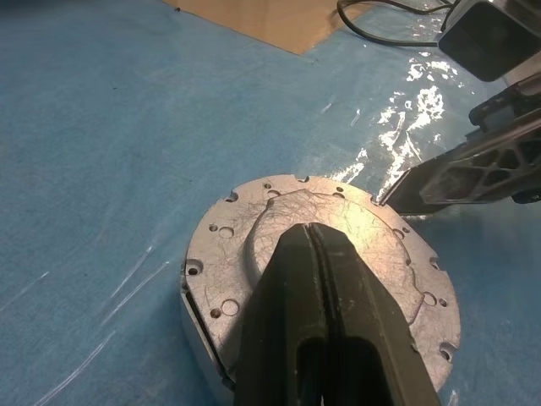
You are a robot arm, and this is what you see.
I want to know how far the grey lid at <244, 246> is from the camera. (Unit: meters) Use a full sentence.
From the viewpoint of this photo, the grey lid at <244, 246> is 0.113m away.
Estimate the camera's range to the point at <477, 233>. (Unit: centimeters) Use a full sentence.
The z-distance from the camera to the point at <477, 233> is 17.8cm.
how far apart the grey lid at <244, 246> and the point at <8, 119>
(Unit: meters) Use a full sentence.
Going straight from the grey lid at <244, 246> to the point at <8, 119> covers 0.164m.
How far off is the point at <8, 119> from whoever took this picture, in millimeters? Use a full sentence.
The point at <8, 119> has a depth from the camera of 180mm.
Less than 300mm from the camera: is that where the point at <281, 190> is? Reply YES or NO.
YES
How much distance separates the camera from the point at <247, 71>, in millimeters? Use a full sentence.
The point at <247, 71> sits 277mm from the camera.
